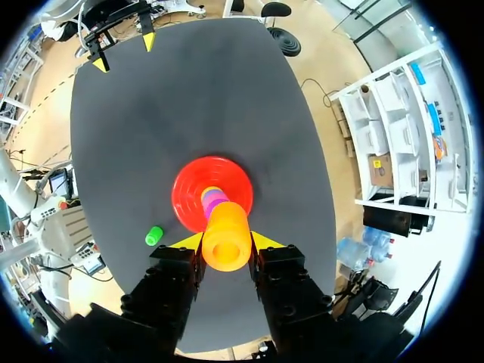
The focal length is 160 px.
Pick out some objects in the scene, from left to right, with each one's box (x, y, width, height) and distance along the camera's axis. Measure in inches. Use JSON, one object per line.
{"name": "red plate", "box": [172, 157, 81, 76], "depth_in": 12.5}
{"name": "cardboard box", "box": [332, 102, 14, 19], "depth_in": 51.6}
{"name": "large water bottle", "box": [337, 237, 35, 34], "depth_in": 40.6}
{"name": "cardboard box", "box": [338, 120, 13, 18], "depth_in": 51.5}
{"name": "white plastic bin", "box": [341, 89, 30, 32], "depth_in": 40.2}
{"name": "cardboard box", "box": [346, 140, 9, 18], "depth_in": 51.5}

